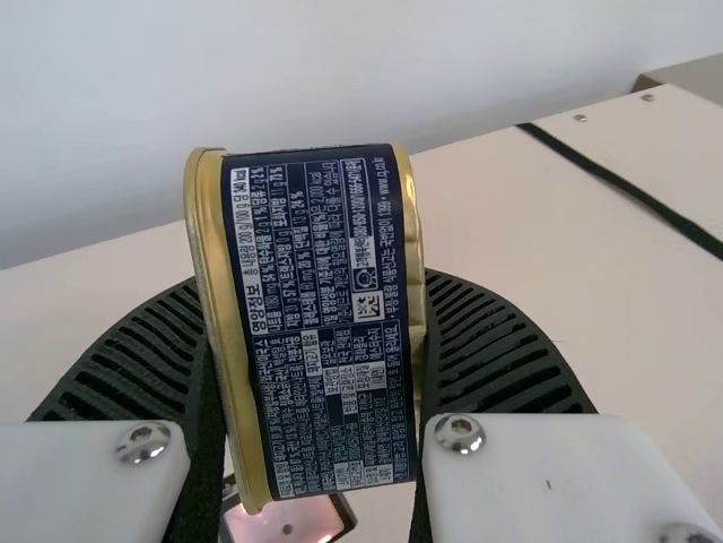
Operator: Do you know how wide the can is? I need it in centimetres.
Robot: 4.7 cm
Operator: Along its longest axis, how long is the can? I need it in centimetres.
Robot: 7.9 cm
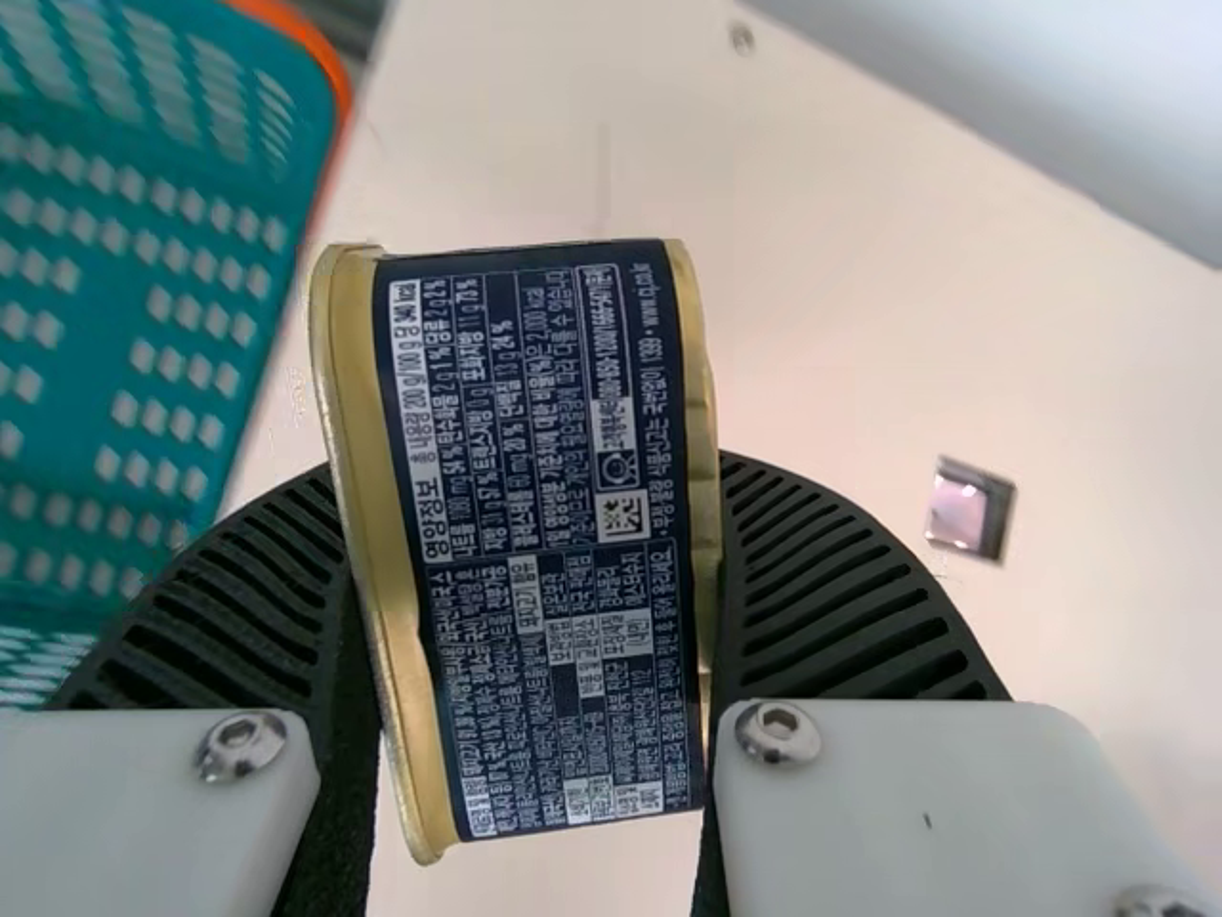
Operator: Do you know how wide the gold-rimmed can is? I need it in centimetres.
Robot: 4.8 cm
Operator: Along its longest axis, how long is the gold-rimmed can? I need it in centimetres.
Robot: 8.1 cm
